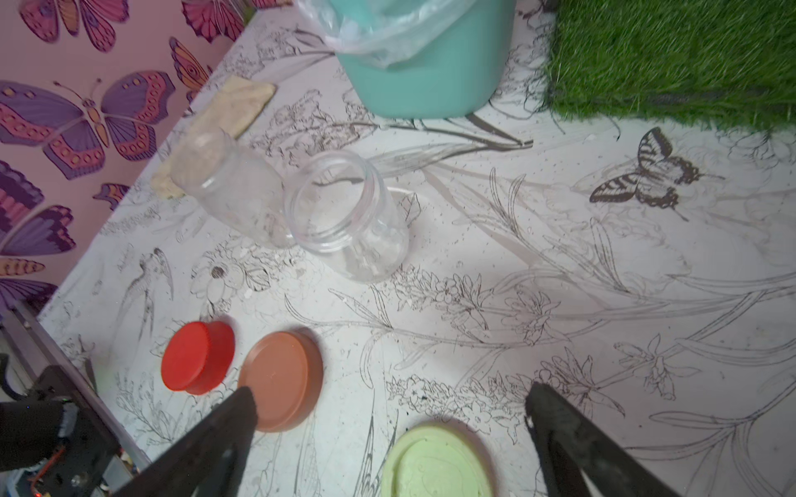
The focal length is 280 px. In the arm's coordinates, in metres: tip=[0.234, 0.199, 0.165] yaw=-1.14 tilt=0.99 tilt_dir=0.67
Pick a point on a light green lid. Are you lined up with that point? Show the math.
Light green lid: at (432, 466)
Where the gripper would land if lowered vertically: (457, 402)
Offset right in the picture ≈ -0.022 m
Offset up in the picture ≈ -0.039 m
Picture right, in the arm's axes = (cos(yaw), sin(yaw)) = (cos(-1.14), sin(-1.14)) = (0.418, -0.909)
Picture up, in the arm's axes = (-sin(yaw), cos(yaw)) = (0.909, 0.418)
Move = offset right × picture right + offset up × picture up = -0.022 × (0.418, -0.909) + (-0.039) × (0.909, 0.418) = (-0.045, 0.004) m
Goal = tip + move = (0.234, 0.199) + (-0.045, 0.004) = (0.189, 0.203) m
Length of the move = √((-0.045)² + 0.004²) = 0.045 m
Lined up (within 0.02 m)? 0.045 ≥ 0.02, so no
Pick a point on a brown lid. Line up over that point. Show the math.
Brown lid: at (283, 365)
Where the gripper would land if lowered vertically: (457, 402)
Offset right in the picture ≈ -0.156 m
Offset up in the picture ≈ 0.029 m
Picture right, in the arm's axes = (cos(yaw), sin(yaw)) = (cos(-1.14), sin(-1.14)) = (0.418, -0.909)
Picture up, in the arm's axes = (-sin(yaw), cos(yaw)) = (0.909, 0.418)
Move = offset right × picture right + offset up × picture up = -0.156 × (0.418, -0.909) + 0.029 × (0.909, 0.418) = (-0.039, 0.154) m
Goal = tip + move = (0.234, 0.199) + (-0.039, 0.154) = (0.195, 0.353) m
Length of the move = √((-0.039)² + 0.154²) = 0.159 m
Lined up before moving (within 0.02 m)? 0.159 ≥ 0.02, so no
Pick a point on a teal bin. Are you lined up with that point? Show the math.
Teal bin: at (443, 83)
Where the gripper would land if lowered vertically: (457, 402)
Offset right in the picture ≈ 0.023 m, ignoring height (the point only appears left of the landing spot because of the viewpoint)
Offset up in the picture ≈ 0.268 m
Picture right, in the arm's axes = (cos(yaw), sin(yaw)) = (cos(-1.14), sin(-1.14)) = (0.418, -0.909)
Picture up, in the arm's axes = (-sin(yaw), cos(yaw)) = (0.909, 0.418)
Move = offset right × picture right + offset up × picture up = 0.023 × (0.418, -0.909) + 0.268 × (0.909, 0.418) = (0.253, 0.091) m
Goal = tip + move = (0.234, 0.199) + (0.253, 0.091) = (0.487, 0.290) m
Length of the move = √(0.253² + 0.091²) = 0.269 m
Lined up (within 0.02 m)? 0.269 ≥ 0.02, so no
